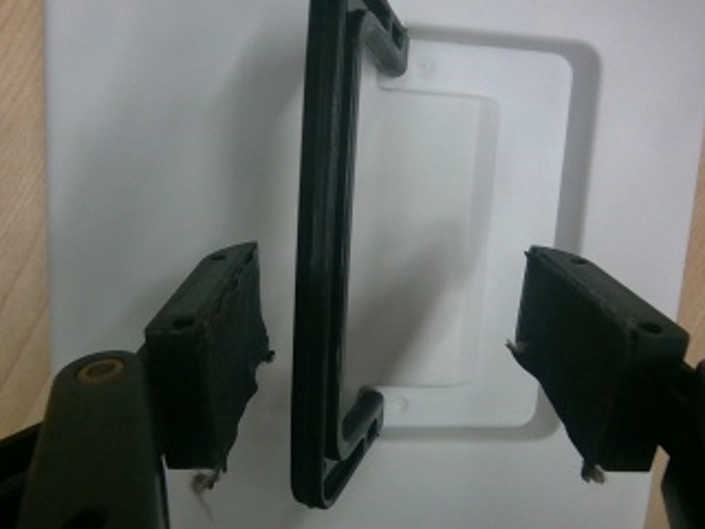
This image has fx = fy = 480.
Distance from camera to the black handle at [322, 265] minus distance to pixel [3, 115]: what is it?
-6.6 cm.
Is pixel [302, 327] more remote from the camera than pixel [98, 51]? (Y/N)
N.
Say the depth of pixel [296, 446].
8.6 cm.
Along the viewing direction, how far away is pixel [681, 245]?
15.6 cm.
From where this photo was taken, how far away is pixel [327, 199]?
7.2 cm.
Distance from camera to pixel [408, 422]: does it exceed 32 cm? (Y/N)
N.
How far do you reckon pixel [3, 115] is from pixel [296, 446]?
13.3 cm.
